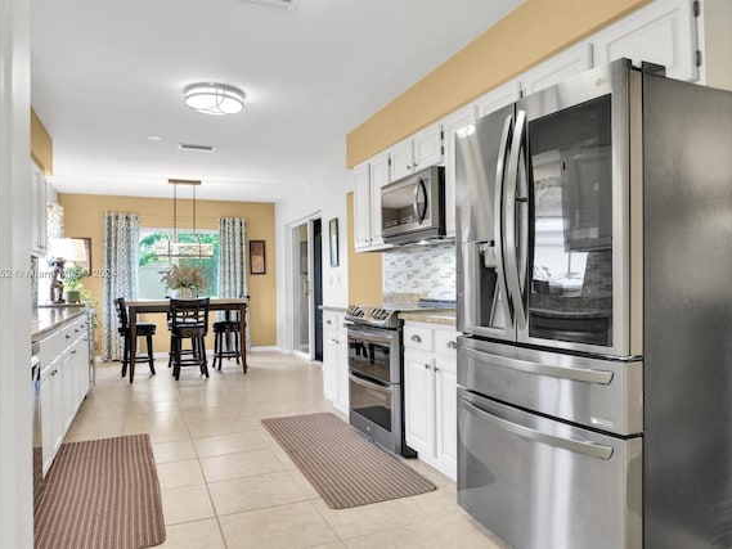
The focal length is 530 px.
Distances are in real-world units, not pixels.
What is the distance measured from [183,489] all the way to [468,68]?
2885 millimetres

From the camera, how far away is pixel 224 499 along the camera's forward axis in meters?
2.75

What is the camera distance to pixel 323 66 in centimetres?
345

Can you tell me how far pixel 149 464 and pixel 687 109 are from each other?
10.9ft

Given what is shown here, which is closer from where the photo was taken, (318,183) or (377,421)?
(377,421)

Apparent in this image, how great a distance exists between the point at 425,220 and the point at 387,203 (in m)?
0.60

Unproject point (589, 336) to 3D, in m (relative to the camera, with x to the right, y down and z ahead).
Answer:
(0.74, 0.20, 1.77)

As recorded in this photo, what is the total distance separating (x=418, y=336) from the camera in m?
3.16

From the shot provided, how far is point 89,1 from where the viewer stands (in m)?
2.62

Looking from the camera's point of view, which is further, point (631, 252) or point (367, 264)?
point (367, 264)

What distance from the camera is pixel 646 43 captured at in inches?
80.2

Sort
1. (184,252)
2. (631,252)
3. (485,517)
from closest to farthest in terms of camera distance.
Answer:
(631,252) → (485,517) → (184,252)

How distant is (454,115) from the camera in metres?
3.29

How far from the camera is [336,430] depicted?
399cm

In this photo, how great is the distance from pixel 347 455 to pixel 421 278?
157cm

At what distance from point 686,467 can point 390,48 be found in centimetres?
264

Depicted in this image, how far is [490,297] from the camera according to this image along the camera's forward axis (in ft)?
7.43

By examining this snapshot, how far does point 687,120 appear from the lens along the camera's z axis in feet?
5.75

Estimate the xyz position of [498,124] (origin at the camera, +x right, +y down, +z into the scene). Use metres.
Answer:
(0.54, -0.61, 2.17)

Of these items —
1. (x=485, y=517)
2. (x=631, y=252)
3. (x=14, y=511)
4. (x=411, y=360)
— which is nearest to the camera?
(x=14, y=511)

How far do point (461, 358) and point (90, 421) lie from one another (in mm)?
3436

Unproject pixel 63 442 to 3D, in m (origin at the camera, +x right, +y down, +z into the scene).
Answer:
(-2.13, 1.19, 3.75)

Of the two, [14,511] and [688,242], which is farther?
[688,242]
